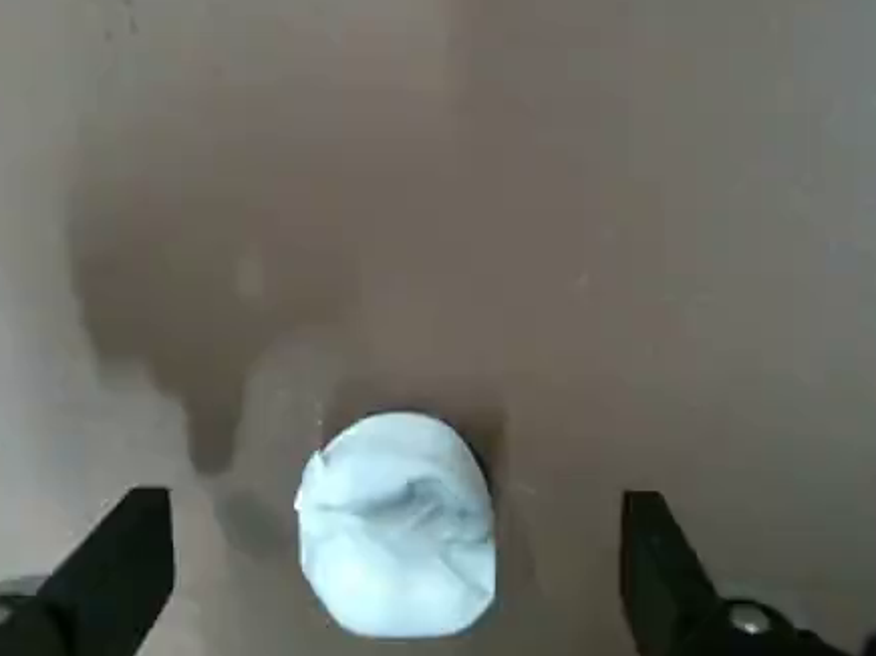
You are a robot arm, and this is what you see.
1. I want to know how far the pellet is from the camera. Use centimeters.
14.8
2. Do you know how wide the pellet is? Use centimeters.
3.8
